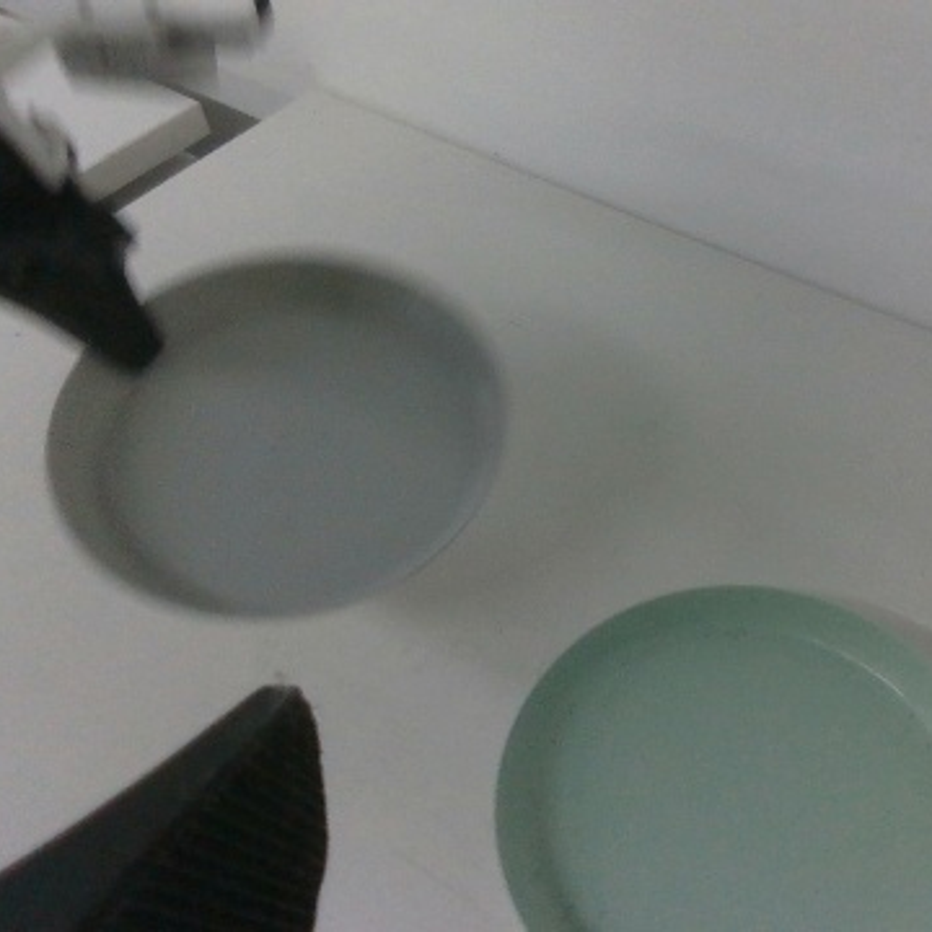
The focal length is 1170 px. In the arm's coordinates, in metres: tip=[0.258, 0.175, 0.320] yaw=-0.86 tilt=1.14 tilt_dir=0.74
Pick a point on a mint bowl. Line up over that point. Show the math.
Mint bowl: at (749, 762)
Where the gripper would land: below the picture
Gap right in the picture ≈ 0.027 m
Gap up in the picture ≈ 0.184 m
Picture right, in the arm's axes = (cos(yaw), sin(yaw)) = (cos(-0.86), sin(-0.86)) = (0.652, -0.758)
Picture up, in the arm's axes = (-sin(yaw), cos(yaw)) = (0.758, 0.652)
Move = gap right × picture right + gap up × picture up = 0.027 × (0.652, -0.758) + 0.184 × (0.758, 0.652) = (0.157, 0.100) m
Goal = tip + move = (0.258, 0.175) + (0.157, 0.100) = (0.415, 0.275) m
Distance to move = √(0.157² + 0.100²) = 0.186 m
Lined up before the move (within 0.02 m)? 0.186 ≥ 0.02, so no
